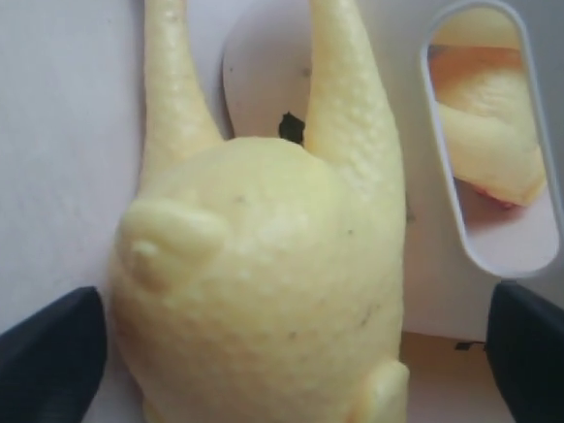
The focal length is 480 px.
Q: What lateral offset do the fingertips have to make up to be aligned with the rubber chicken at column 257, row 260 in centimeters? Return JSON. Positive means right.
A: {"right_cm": -0.9}
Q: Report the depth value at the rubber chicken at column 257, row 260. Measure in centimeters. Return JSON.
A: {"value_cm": 10.5}
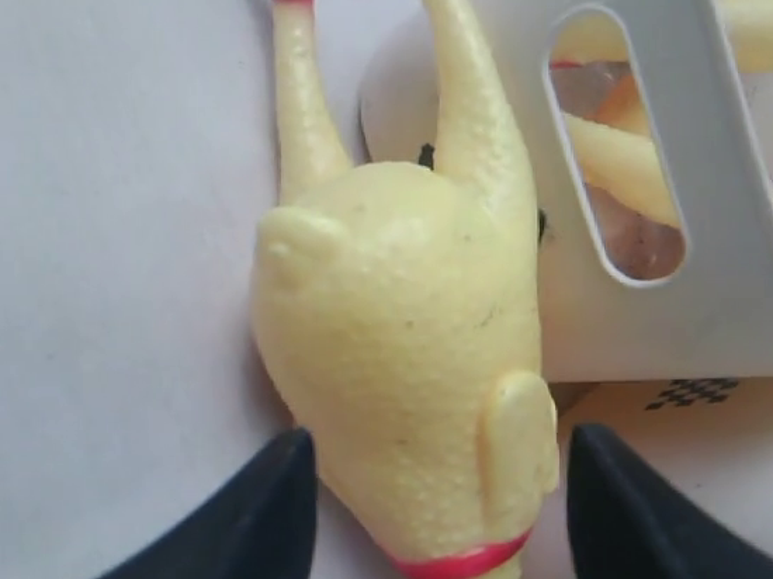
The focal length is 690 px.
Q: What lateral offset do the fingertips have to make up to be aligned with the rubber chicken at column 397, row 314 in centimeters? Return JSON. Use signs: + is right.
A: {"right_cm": -1.0}
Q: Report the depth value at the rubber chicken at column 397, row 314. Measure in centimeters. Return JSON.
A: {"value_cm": 17.2}
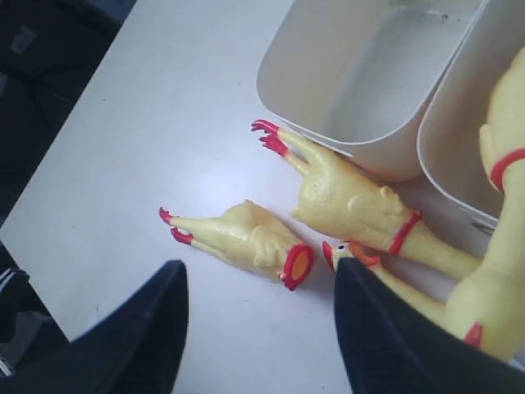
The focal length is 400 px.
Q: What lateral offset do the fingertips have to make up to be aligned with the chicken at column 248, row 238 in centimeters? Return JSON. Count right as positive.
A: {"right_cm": -1.0}
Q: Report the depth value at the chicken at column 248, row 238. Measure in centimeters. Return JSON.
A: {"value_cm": 45.0}
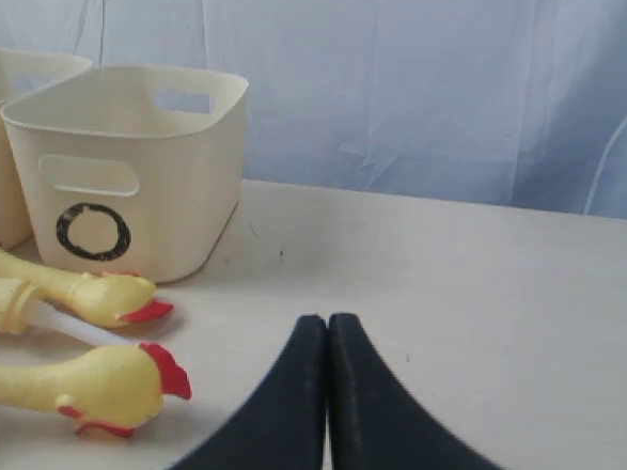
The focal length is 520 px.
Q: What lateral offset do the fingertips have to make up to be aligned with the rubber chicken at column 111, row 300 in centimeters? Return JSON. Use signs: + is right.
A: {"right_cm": -16.5}
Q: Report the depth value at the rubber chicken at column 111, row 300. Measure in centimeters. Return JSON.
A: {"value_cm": 41.5}
